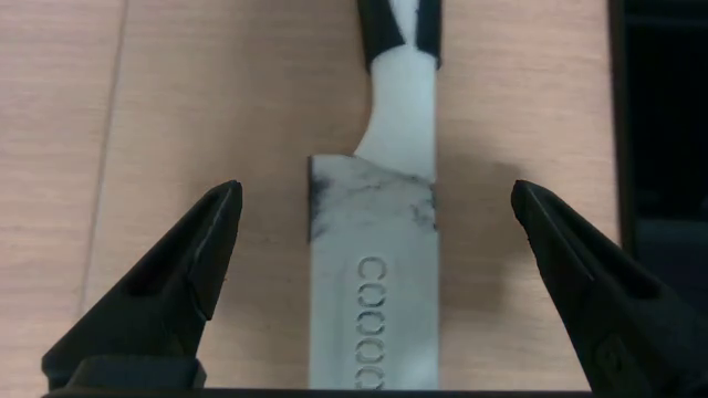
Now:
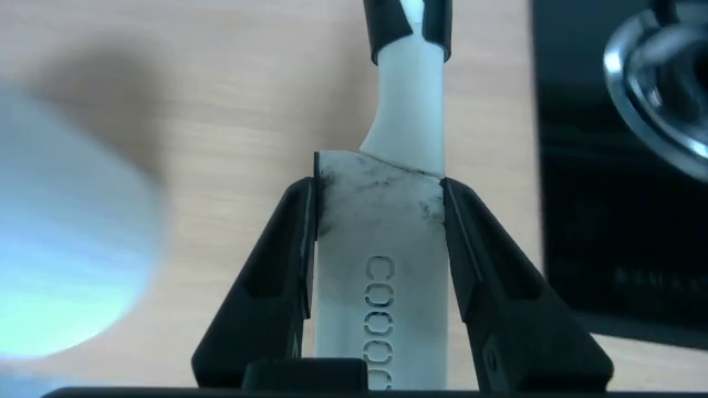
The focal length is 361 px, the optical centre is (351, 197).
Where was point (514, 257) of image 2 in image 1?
on the gripper
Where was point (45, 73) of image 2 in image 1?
out of view
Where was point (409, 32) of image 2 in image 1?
moved
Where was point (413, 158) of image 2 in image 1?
moved
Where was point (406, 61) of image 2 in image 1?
moved
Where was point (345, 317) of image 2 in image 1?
moved
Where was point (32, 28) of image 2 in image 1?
out of view
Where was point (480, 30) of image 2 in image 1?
out of view
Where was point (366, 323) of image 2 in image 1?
moved
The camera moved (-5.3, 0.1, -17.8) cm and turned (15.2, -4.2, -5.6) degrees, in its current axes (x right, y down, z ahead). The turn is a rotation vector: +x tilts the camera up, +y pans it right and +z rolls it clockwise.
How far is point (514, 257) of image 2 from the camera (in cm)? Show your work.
Same point in image 1: it moves with the camera, so can't triangulate
Depth ≈ 9.4 cm
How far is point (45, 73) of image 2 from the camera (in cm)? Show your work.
Same point in image 1: out of view, so can't triangulate
Depth ≈ 41.9 cm
